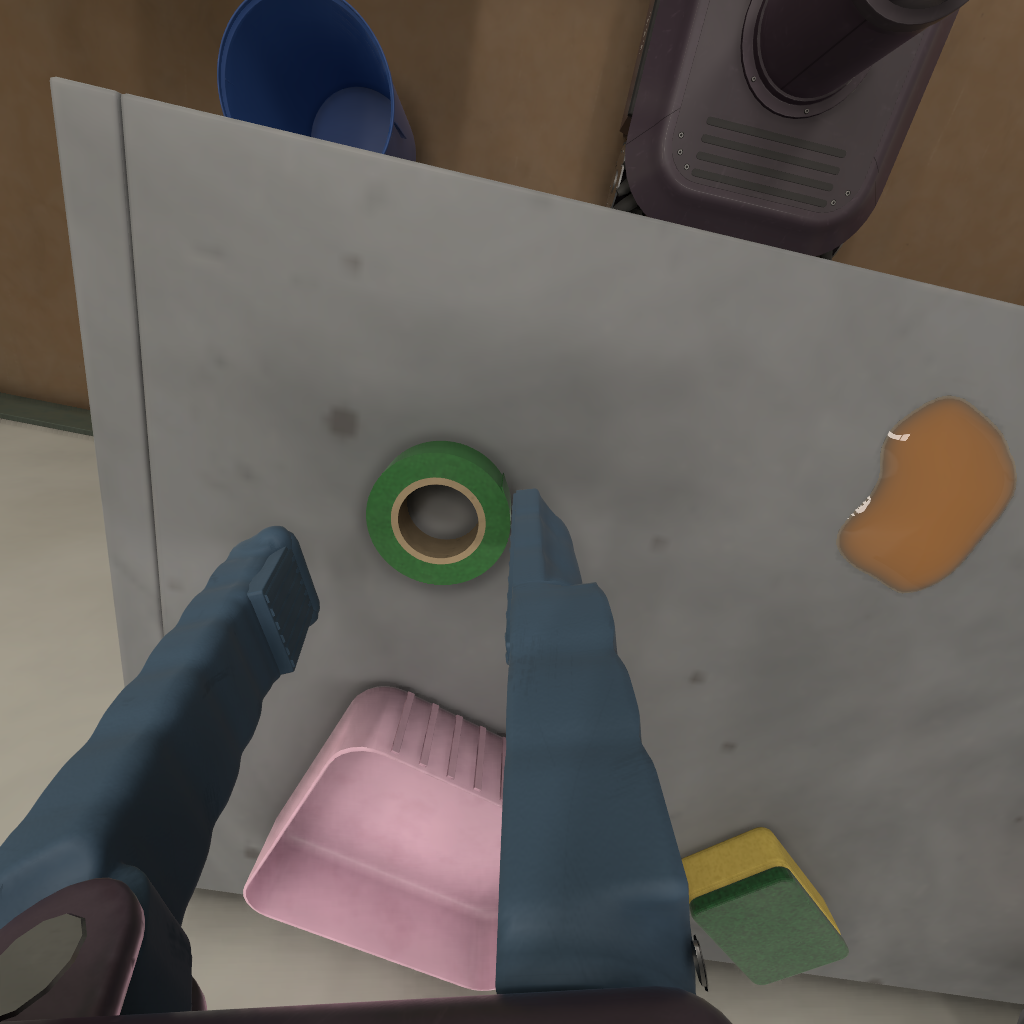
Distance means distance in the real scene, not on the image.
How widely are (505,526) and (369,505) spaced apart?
2.30 inches

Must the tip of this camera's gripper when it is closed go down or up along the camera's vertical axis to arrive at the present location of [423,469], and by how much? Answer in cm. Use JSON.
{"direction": "up", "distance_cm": 2.6}

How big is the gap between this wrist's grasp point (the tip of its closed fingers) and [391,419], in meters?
0.08

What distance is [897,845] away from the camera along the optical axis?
1.042 feet

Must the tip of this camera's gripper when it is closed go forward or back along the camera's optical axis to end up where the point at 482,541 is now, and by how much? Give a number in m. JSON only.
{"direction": "forward", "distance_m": 0.025}

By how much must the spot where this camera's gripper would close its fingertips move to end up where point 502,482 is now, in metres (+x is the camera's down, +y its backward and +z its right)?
(-0.021, -0.020, -0.006)

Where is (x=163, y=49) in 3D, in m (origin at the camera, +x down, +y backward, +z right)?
(-0.813, -0.879, -0.612)

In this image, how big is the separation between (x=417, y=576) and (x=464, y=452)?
0.06m

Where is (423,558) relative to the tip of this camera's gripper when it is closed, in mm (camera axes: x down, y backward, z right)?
(12, -28, -41)

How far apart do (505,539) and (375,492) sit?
59 mm

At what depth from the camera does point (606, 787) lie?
0.07 metres

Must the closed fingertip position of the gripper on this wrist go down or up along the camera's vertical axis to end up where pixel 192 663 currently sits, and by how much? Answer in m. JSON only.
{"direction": "down", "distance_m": 0.027}

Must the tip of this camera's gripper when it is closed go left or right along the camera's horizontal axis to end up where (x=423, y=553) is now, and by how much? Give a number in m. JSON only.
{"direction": "left", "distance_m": 0.041}

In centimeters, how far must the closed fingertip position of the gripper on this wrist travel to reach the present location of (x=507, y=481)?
4.1

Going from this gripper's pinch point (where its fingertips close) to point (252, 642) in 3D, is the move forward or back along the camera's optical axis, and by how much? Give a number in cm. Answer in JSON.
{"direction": "back", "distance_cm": 4.8}

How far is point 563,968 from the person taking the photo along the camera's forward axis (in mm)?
51

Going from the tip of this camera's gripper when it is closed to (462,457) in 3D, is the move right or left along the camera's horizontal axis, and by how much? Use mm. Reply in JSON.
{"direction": "left", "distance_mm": 22}

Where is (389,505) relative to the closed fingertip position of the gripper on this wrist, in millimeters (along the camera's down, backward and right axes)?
(-11, -19, -54)

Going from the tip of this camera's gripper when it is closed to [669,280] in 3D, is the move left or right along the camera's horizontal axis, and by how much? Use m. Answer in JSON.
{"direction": "right", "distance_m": 0.059}

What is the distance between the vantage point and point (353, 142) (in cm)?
92.4
